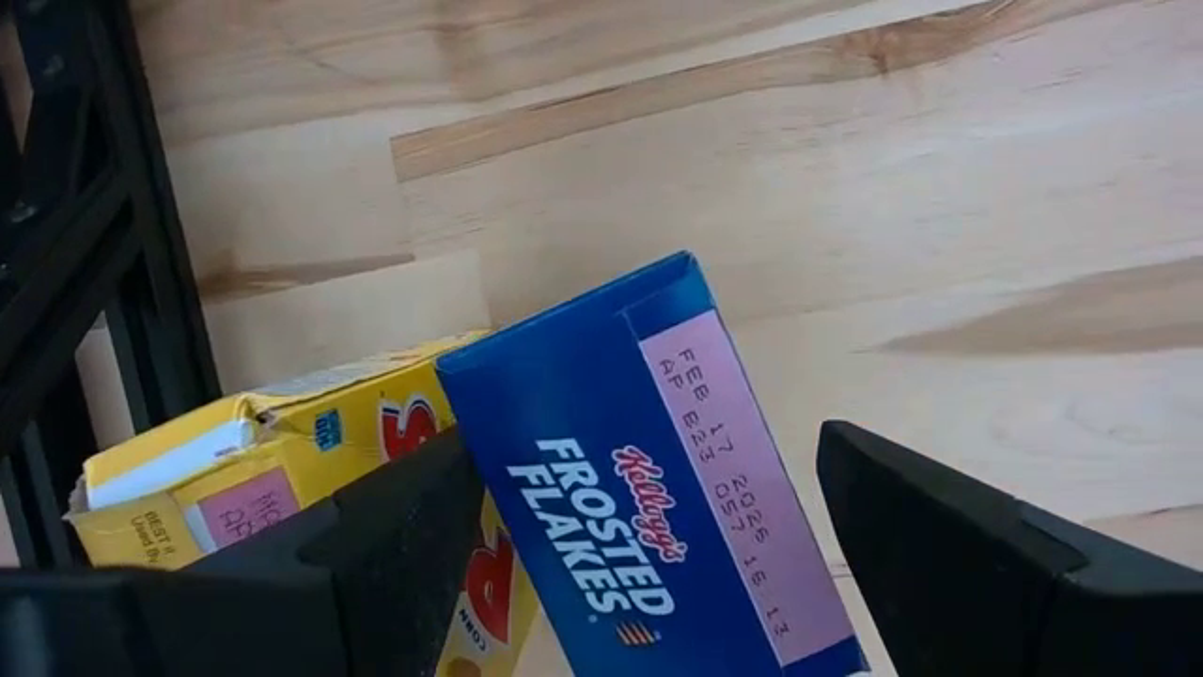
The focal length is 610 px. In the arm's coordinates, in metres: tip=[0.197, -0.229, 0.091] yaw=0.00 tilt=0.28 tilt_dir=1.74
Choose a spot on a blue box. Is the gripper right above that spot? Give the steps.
Blue box: at (651, 471)
Spot straight below the gripper: (661, 449)
Error right in the picture ≈ -0.002 m
Error up in the picture ≈ -0.001 m
Picture right, in the arm's axes = (cos(yaw), sin(yaw)) = (cos(0.00), sin(0.00)) = (1.000, 0.000)
Picture up, in the arm's axes = (-sin(yaw), cos(yaw)) = (0.000, 1.000)
Move = error right × picture right + error up × picture up = -0.002 × (1.000, 0.000) + (-0.001) × (0.000, 1.000) = (-0.002, -0.001) m
Target = tip + move = (0.197, -0.229) + (-0.002, -0.001) = (0.195, -0.230) m
Distance to move = √((-0.002)² + (-0.001)²) = 0.002 m
Lined up (within 0.02 m)? 0.002 < 0.02, so yes
